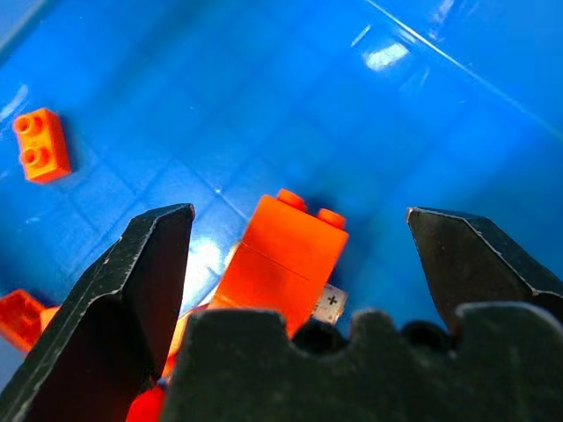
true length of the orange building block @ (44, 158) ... 1.3 inches
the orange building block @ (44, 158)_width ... 0.8 inches
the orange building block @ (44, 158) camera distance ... 6.3 inches
